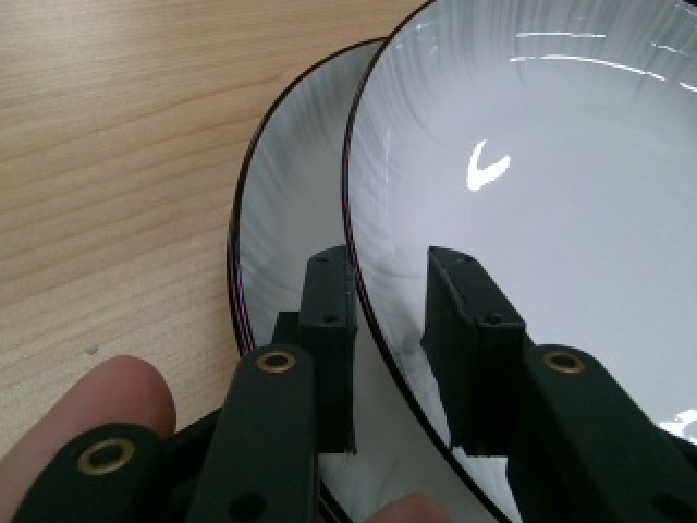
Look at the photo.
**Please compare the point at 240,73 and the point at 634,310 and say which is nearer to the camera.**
point at 634,310

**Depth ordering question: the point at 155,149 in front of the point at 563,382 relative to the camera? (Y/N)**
N.

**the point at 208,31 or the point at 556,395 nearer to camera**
point at 556,395

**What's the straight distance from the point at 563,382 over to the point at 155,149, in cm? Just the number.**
13.8

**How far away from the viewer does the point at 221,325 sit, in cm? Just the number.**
13.3

